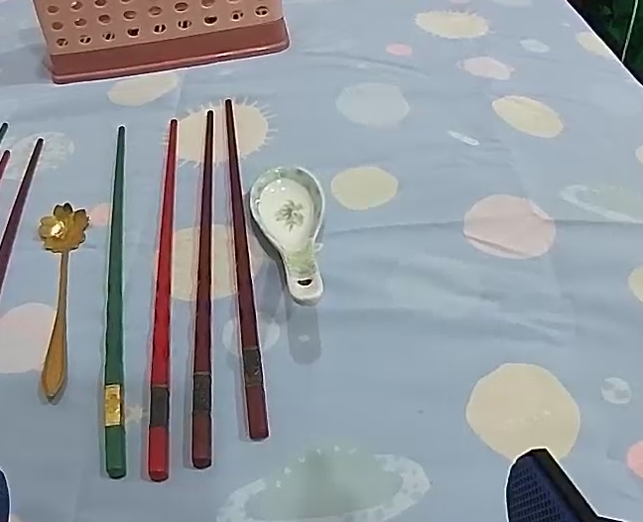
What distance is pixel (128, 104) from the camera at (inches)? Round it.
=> 16 inches.
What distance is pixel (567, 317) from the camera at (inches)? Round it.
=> 11 inches.
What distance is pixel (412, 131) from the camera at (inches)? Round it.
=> 14 inches.
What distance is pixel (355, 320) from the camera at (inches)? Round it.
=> 11 inches.
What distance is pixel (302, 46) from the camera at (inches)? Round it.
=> 18 inches.
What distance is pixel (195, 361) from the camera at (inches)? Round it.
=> 10 inches.
